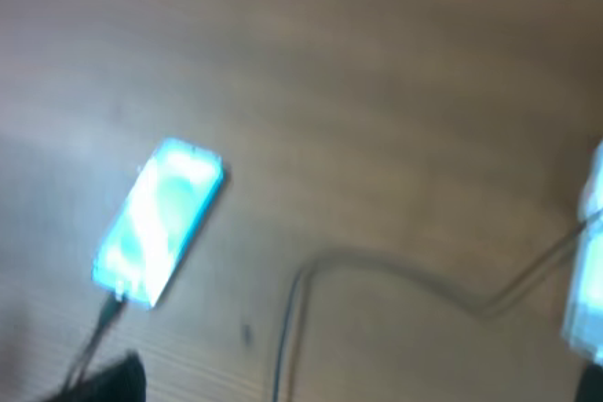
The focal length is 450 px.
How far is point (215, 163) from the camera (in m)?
0.44
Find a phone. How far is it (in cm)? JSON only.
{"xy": [168, 200], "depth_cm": 42.5}
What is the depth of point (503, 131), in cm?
45.9
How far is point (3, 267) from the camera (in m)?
0.40
